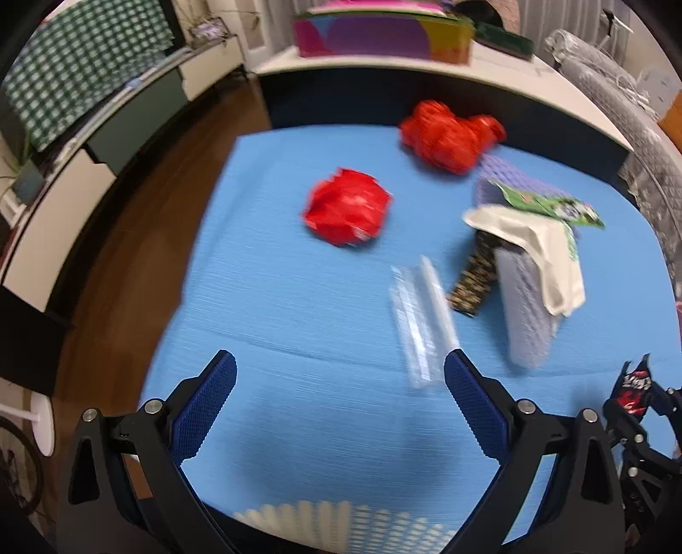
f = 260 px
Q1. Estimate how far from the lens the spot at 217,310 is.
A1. 21.6 centimeters.

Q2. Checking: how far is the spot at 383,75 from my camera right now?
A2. 25.0 centimeters.

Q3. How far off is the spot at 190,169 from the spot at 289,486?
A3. 113.3 centimeters.

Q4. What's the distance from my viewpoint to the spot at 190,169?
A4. 89.8 centimeters.

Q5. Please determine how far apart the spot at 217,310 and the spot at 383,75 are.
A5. 32.6 centimeters.

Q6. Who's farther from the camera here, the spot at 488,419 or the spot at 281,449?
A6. The spot at 281,449.

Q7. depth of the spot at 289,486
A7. 14.4 centimeters.

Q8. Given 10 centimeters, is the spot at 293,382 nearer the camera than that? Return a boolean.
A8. False

